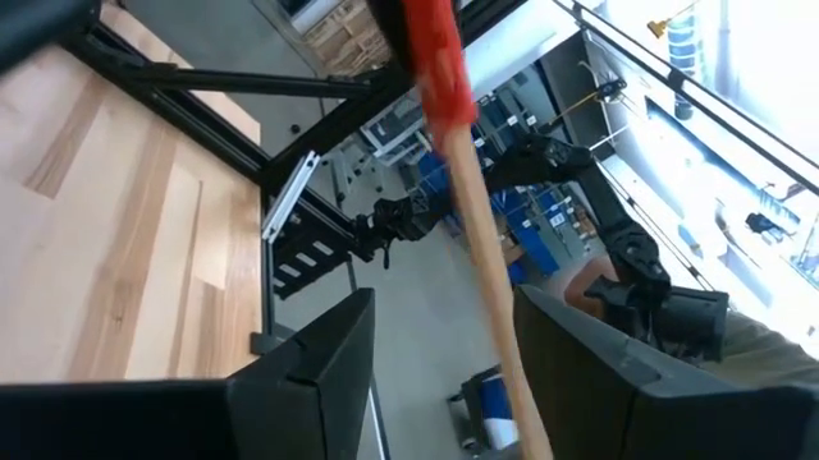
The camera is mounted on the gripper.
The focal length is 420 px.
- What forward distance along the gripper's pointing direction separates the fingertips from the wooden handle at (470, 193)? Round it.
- About 4 cm.
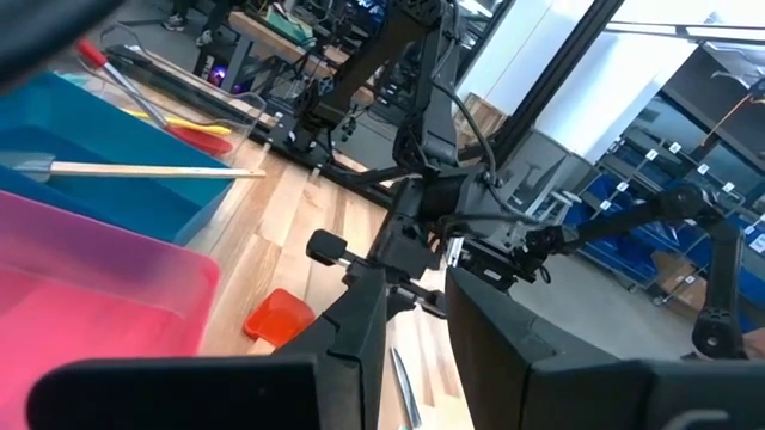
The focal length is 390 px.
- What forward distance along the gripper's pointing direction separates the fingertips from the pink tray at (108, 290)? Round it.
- About 20 cm.
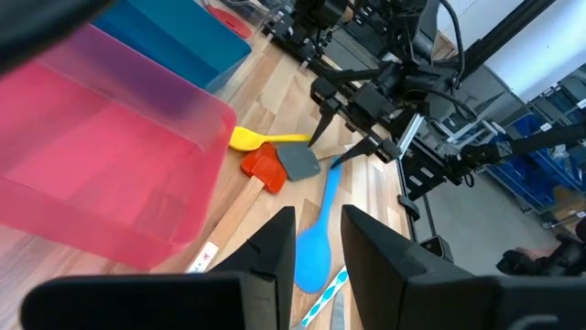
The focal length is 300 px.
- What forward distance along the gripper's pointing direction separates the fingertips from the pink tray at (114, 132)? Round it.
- About 21 cm.
